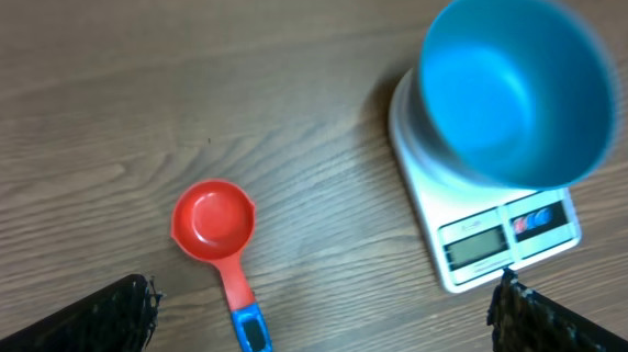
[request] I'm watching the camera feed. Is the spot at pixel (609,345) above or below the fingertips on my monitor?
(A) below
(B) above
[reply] (A) below
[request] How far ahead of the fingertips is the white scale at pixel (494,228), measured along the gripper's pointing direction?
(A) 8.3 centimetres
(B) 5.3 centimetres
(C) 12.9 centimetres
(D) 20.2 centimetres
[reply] (D) 20.2 centimetres
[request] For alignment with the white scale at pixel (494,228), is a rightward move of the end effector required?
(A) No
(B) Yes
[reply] (B) Yes
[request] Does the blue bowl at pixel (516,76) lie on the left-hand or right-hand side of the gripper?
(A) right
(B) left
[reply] (A) right
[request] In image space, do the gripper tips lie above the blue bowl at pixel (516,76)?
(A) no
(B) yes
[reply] (A) no
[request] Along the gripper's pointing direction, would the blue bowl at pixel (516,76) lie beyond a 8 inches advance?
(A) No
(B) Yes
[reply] (B) Yes
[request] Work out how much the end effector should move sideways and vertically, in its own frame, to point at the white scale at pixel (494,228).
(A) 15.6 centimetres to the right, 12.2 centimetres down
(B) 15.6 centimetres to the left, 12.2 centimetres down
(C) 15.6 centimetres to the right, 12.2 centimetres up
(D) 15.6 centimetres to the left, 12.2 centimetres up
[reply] (A) 15.6 centimetres to the right, 12.2 centimetres down
